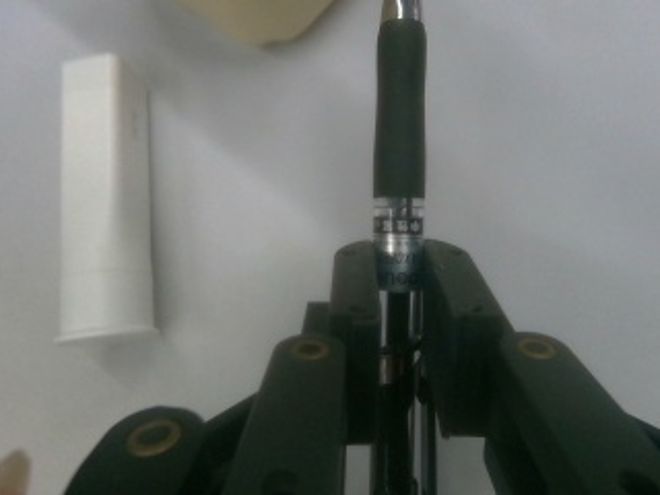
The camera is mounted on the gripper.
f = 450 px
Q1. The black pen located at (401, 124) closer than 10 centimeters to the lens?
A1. Yep

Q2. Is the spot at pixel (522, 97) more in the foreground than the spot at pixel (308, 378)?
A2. Nope

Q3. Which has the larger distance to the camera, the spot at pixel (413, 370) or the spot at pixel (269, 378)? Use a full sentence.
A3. Of the spot at pixel (413, 370) and the spot at pixel (269, 378), the camera is farther from the spot at pixel (413, 370).

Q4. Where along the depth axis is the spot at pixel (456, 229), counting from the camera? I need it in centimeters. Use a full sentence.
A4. The distance between the camera and the spot at pixel (456, 229) comes out to 13.8 centimeters.

